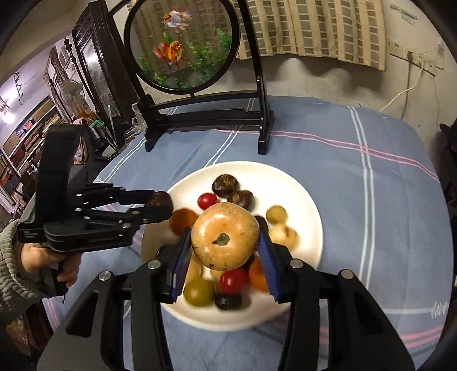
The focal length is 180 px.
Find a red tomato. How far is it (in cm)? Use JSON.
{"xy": [207, 200], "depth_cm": 26.7}
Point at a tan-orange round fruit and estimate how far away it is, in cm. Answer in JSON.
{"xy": [224, 236], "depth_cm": 10.3}
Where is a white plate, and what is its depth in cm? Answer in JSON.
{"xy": [272, 187], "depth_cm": 26.6}
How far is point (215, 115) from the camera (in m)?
0.410
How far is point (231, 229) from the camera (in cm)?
10.3
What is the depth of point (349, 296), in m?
0.051
